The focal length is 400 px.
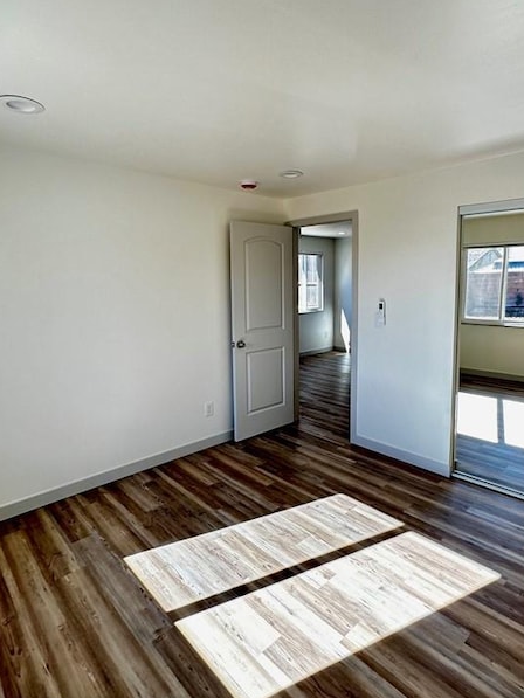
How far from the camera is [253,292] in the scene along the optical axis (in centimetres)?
388

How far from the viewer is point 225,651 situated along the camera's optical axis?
1.79 meters

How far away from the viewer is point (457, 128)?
84.8 inches

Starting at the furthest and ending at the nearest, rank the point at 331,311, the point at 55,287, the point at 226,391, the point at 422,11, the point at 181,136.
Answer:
1. the point at 331,311
2. the point at 226,391
3. the point at 55,287
4. the point at 181,136
5. the point at 422,11

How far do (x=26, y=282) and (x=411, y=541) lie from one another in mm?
2895

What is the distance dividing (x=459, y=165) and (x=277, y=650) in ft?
10.3

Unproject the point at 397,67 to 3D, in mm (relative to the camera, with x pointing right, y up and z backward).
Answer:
(544, 1136, -1519)

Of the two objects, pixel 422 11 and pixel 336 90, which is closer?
pixel 422 11

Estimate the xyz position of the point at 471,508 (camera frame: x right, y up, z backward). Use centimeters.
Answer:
(143, -106, -279)

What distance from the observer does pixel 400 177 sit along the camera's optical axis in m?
3.17

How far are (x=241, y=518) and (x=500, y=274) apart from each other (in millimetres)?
3833

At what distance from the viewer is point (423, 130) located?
2188 millimetres

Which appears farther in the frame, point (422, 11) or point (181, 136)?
point (181, 136)

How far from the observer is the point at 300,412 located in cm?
481

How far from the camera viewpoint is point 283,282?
4136 mm

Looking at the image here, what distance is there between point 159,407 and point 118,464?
529 millimetres

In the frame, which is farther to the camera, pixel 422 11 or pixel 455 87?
pixel 455 87

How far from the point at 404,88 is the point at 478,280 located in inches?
138

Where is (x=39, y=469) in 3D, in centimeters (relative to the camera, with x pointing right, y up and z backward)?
(-153, -81, -290)

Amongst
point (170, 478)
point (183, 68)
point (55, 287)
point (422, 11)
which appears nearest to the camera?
point (422, 11)

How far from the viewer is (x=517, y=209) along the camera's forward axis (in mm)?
2644

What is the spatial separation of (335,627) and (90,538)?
1.53 m

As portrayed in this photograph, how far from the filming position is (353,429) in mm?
3848
